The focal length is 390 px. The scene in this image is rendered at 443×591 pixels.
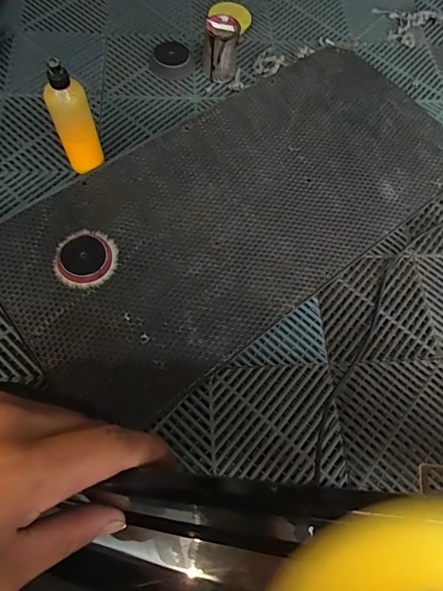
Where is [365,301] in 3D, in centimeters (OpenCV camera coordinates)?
(25.8, 1.1, 70.5)

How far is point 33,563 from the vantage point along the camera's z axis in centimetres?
17.3

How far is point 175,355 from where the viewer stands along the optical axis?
2.072 ft

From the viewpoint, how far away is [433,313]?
2.311 ft

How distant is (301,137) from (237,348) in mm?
467

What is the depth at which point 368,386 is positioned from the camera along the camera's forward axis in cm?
64.9

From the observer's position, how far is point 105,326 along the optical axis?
25.34 inches

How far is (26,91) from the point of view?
0.858 meters

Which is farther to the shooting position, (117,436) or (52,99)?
(52,99)

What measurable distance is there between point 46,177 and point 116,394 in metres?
0.453

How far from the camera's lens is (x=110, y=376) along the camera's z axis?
1.995 ft

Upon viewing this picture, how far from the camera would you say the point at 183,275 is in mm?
693

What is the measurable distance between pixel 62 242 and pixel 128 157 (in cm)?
22.7

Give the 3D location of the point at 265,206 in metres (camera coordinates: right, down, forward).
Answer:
(0.083, -0.170, 0.751)

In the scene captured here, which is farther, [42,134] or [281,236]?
[42,134]

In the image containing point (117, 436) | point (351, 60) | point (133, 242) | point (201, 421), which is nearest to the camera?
point (117, 436)

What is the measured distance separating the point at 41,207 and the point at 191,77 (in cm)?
44.4

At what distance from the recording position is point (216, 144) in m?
0.799

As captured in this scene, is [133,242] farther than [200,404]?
Yes

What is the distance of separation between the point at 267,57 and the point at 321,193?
1.314 ft

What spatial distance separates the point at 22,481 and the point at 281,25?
1.140 meters

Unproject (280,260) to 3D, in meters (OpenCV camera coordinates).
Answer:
(0.107, -0.063, 0.713)

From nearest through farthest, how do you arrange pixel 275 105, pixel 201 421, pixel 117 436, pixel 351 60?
pixel 117 436 → pixel 201 421 → pixel 275 105 → pixel 351 60
